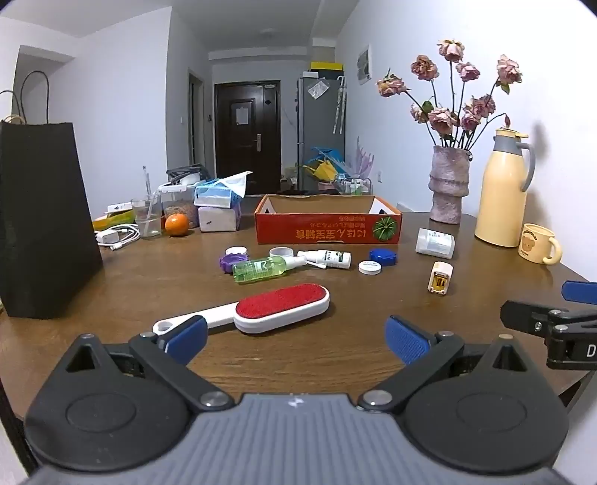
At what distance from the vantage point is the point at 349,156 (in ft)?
9.784

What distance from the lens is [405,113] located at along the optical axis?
1547 millimetres

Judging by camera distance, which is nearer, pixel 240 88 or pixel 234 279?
pixel 234 279

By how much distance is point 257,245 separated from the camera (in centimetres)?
61.6

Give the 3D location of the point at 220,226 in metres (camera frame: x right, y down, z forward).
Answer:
(-0.200, -0.059, 0.707)

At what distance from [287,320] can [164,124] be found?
2907 millimetres

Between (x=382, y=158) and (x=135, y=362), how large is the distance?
2225 mm

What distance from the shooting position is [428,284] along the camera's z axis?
0.441m

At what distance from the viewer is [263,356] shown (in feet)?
0.972

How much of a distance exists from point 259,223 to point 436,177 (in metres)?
0.570

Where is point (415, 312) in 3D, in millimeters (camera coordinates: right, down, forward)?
(170, 91, 369)

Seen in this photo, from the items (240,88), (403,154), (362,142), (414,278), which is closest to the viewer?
(414,278)

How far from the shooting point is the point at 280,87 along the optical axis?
4340 mm

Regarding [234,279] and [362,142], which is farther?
[362,142]

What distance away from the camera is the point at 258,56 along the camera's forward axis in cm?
401.3

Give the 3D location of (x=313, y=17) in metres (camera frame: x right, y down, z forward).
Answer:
(0.217, -3.016, 2.699)

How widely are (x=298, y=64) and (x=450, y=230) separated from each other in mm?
4728

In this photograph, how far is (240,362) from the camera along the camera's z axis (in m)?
0.286

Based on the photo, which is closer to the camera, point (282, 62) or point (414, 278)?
point (414, 278)

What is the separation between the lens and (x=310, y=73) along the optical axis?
2854mm

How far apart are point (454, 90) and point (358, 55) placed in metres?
1.809

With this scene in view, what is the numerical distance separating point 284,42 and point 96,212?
3.809m

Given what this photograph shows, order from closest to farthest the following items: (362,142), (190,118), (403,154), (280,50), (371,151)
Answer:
(403,154) < (371,151) < (362,142) < (190,118) < (280,50)
